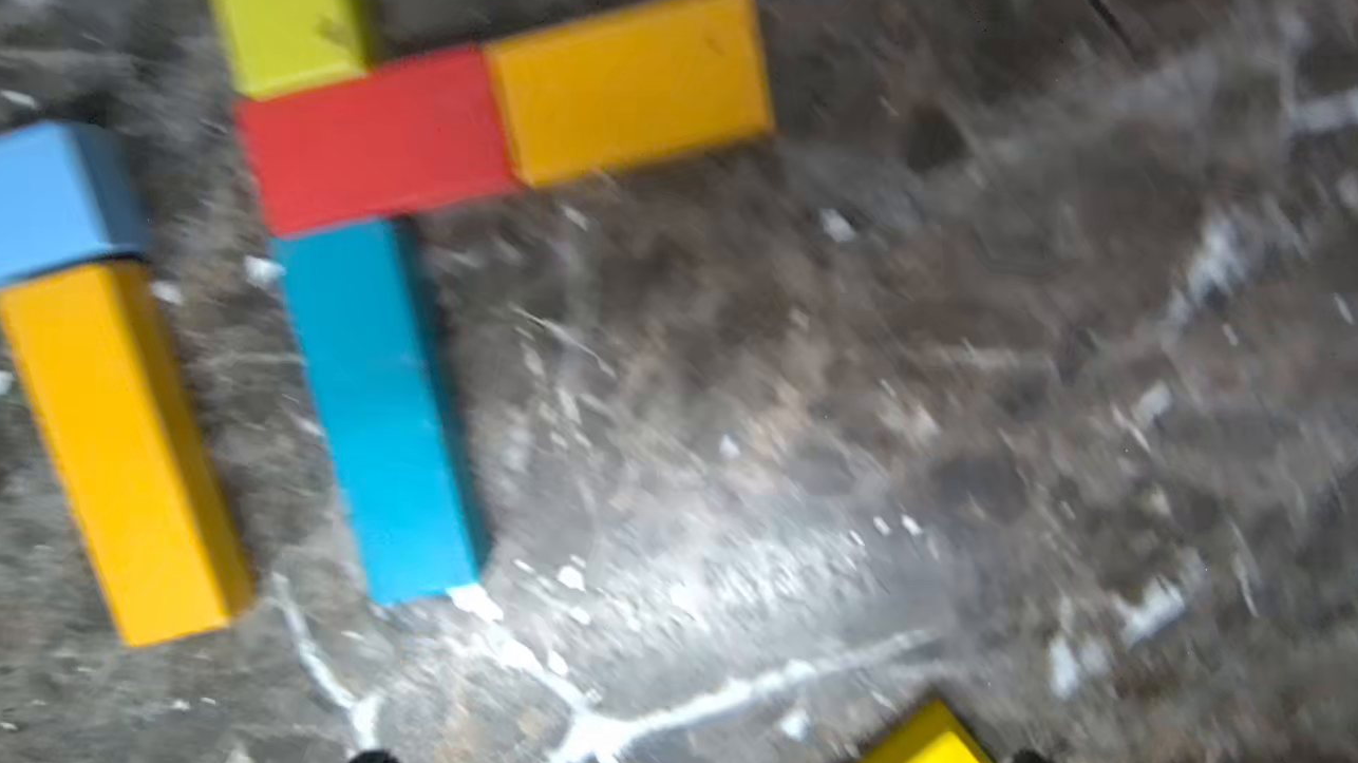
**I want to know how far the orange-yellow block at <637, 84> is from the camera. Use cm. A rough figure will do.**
~16 cm

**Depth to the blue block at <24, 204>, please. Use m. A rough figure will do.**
~0.17 m

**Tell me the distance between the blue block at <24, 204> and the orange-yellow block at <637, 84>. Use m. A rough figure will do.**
~0.15 m

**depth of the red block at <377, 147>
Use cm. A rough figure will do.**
~17 cm

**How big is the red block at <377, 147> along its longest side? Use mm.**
~60 mm

